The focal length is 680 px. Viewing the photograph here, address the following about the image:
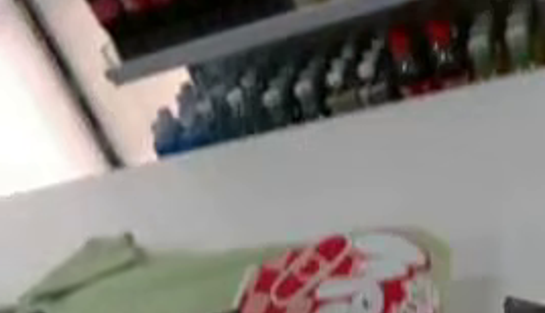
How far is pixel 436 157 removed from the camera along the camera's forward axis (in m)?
0.417

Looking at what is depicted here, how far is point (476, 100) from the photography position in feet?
1.507

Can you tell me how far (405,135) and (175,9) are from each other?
0.984 metres

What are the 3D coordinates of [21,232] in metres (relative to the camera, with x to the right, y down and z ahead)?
(-0.213, 0.066, 0.609)

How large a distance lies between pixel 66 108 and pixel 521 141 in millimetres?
2191

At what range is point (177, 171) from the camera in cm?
57.8

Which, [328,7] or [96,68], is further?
[96,68]

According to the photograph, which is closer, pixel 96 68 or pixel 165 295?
pixel 165 295

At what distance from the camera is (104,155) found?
241.8 centimetres

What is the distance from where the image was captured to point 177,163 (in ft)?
1.940

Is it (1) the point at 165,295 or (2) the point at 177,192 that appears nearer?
(1) the point at 165,295

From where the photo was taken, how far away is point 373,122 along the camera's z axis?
0.498 metres

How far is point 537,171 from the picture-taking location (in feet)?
1.172

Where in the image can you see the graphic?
[342, 301]

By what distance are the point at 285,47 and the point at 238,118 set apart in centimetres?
23.4

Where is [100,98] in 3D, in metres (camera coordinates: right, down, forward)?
(-0.563, -0.192, 2.351)

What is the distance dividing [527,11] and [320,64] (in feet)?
1.431

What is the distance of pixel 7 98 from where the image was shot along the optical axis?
2.480 meters
